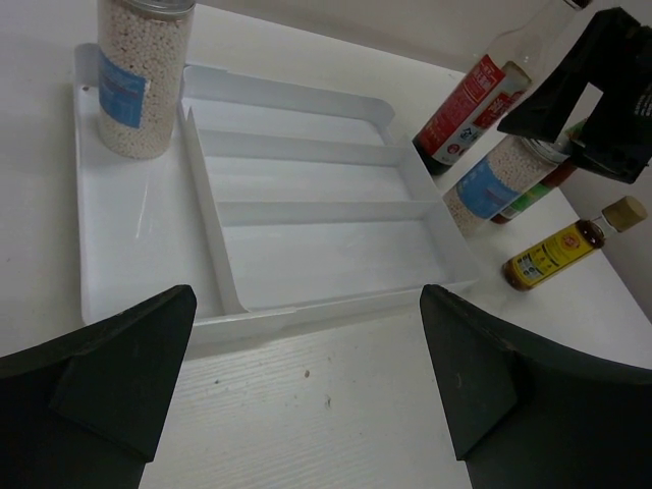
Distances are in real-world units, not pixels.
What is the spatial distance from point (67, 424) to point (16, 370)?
1.5 cm

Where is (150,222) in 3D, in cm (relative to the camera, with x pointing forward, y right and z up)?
(32.2, -13.7, 2.3)

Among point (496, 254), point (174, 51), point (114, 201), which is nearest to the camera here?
point (174, 51)

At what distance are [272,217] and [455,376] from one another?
279 millimetres

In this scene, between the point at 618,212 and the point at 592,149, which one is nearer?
the point at 592,149

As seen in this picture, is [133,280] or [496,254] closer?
[133,280]

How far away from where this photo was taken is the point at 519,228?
21.97 inches

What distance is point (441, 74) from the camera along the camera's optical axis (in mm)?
719

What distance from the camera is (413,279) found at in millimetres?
414

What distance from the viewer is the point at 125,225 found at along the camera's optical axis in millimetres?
311

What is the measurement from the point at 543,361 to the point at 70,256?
30.5cm

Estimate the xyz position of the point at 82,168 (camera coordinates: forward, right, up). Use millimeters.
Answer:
(320, -192, 66)

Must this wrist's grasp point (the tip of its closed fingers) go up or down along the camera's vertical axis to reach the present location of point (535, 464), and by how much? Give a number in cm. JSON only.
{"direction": "down", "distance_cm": 2.3}

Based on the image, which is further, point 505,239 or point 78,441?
point 505,239

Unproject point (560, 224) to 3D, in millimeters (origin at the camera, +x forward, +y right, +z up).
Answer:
(617, 380, 40)

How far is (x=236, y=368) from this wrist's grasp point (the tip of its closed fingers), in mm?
168

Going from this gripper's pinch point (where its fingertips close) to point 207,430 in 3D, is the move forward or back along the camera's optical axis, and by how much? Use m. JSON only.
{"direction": "forward", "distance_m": 0.113}

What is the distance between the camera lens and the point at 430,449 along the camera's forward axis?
0.324 m

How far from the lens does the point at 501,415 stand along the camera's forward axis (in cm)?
8.4

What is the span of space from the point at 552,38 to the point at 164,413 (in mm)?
477

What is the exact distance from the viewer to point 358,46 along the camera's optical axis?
639 mm

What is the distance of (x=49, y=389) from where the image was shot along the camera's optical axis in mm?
72

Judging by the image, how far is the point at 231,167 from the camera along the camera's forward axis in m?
0.386

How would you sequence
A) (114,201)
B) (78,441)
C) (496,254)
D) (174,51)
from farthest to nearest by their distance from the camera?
(496,254) > (114,201) > (174,51) > (78,441)

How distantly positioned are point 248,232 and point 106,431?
0.891ft

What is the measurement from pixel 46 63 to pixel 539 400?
0.456 meters

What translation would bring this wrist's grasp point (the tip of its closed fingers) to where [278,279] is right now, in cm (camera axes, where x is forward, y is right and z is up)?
(19.4, -3.0, -0.9)
